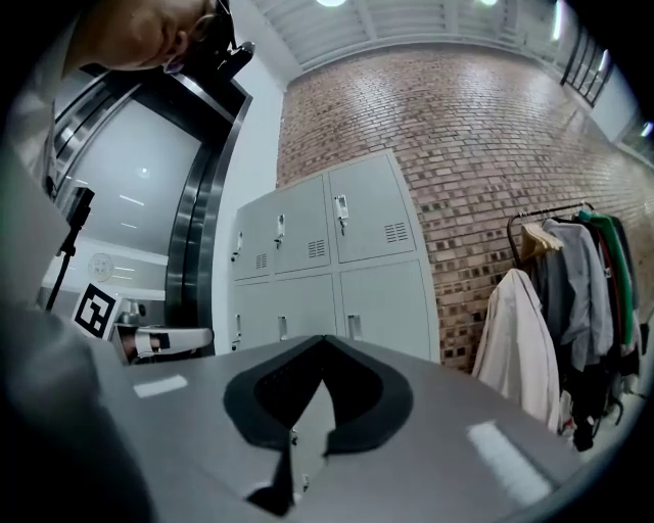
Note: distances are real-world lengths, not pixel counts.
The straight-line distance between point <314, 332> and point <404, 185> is 652 mm.
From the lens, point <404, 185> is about 508 mm away.
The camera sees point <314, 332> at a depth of 560 mm.
